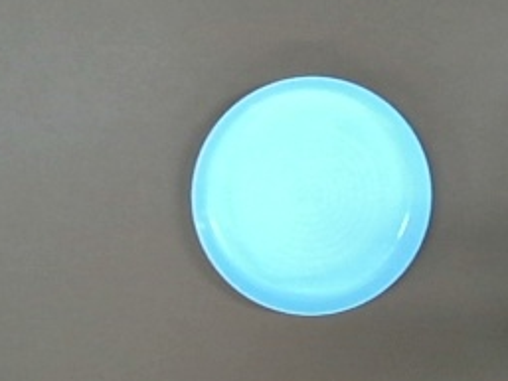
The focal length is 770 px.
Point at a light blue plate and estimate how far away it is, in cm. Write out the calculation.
Pixel: (313, 198)
Endpoints: (192, 196), (431, 196)
Apparent span = 431 - 192 = 239 px
Physical span: about 18.7 cm
Depth = focal length * physical span / apparent span = 770 * 18.7 / 239 = 60.2 cm
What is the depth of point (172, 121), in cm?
60.7
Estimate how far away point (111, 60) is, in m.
0.602
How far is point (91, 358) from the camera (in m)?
0.615
